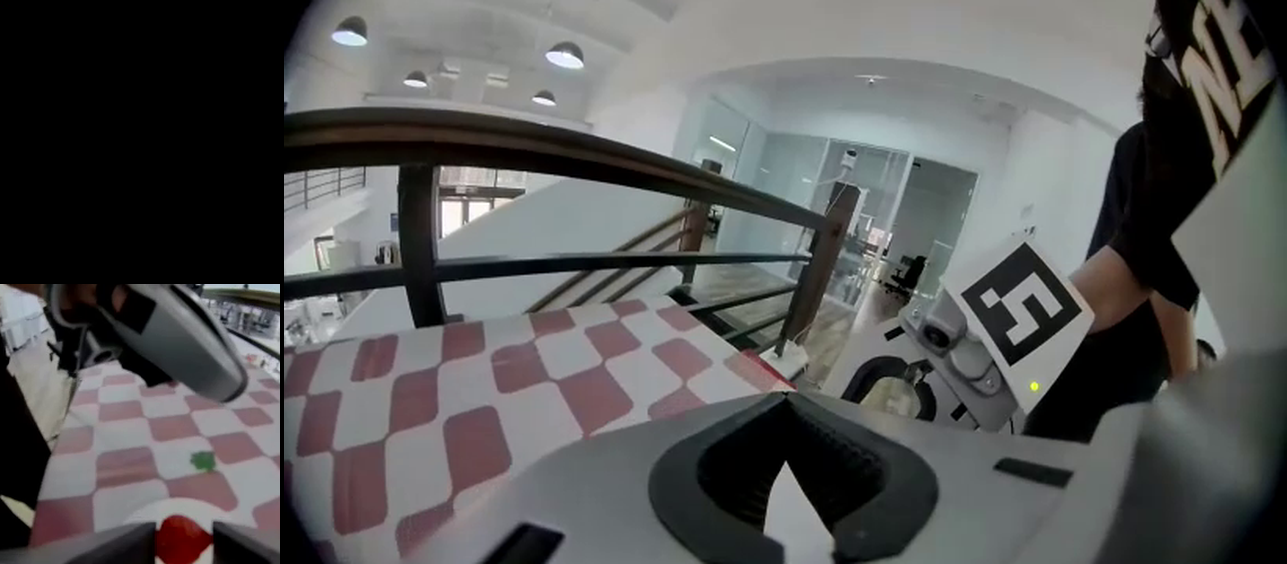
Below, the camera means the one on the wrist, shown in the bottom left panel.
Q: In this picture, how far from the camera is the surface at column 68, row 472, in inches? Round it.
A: approximately 10 inches
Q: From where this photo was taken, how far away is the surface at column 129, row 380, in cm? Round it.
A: approximately 46 centimetres
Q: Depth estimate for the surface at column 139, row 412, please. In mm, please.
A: approximately 346 millimetres
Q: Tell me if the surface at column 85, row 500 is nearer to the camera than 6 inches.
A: no
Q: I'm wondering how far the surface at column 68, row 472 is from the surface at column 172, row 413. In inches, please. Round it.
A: approximately 8 inches
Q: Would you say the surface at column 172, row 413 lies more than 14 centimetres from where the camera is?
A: yes
